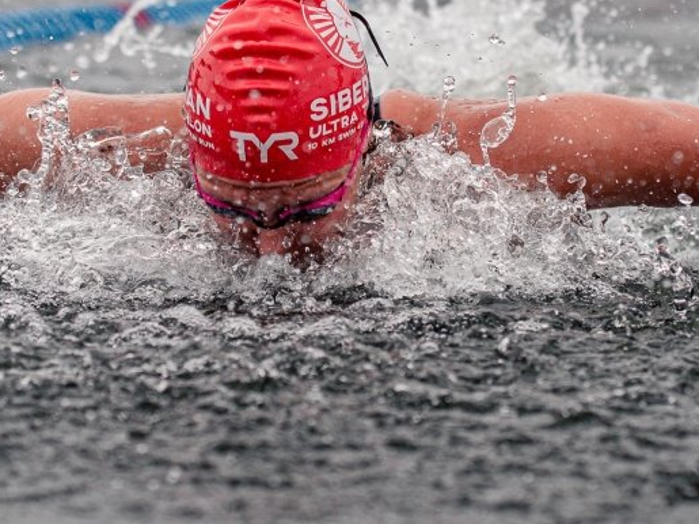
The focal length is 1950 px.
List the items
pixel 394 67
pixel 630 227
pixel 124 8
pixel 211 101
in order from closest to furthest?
pixel 211 101, pixel 630 227, pixel 394 67, pixel 124 8

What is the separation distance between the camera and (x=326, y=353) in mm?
2843

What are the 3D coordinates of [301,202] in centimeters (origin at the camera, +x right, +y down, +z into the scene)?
(-7, -9, 304)

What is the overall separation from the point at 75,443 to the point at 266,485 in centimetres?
29

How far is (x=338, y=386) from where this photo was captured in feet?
8.86

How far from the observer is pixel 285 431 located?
2.51 meters

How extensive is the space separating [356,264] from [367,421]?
2.43ft

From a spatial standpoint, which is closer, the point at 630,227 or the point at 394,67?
the point at 630,227

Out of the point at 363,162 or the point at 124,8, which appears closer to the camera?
the point at 363,162

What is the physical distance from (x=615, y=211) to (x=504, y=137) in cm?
82

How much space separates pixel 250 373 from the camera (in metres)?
2.74

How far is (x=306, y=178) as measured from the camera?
2993mm

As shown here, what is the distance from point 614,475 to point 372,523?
332mm

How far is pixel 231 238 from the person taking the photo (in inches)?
126

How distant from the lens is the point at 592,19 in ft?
25.9

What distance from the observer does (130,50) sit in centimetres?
674

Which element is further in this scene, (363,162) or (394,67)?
(394,67)

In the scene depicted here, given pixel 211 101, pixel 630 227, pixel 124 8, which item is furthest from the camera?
pixel 124 8

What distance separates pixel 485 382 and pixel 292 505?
1.83ft

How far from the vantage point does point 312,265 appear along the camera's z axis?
325 centimetres

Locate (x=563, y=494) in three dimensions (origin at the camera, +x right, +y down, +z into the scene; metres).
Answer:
(0.25, 0.27, 2.28)

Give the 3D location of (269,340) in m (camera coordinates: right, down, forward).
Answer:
(-0.12, 0.12, 2.90)

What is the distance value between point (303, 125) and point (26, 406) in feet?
2.06
